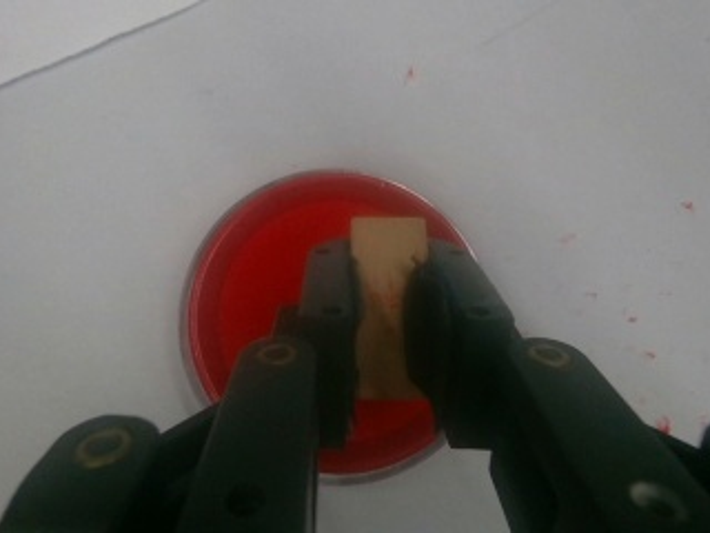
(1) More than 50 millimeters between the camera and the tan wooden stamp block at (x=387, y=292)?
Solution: yes
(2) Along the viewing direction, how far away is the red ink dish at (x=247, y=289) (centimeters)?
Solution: 12.2 centimeters
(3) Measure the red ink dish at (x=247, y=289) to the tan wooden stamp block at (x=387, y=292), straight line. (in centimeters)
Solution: 4.3 centimeters
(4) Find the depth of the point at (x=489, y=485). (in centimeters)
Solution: 13.0 centimeters
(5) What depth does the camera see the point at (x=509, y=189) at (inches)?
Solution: 6.0 inches
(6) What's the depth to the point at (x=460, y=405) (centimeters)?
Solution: 7.8 centimeters
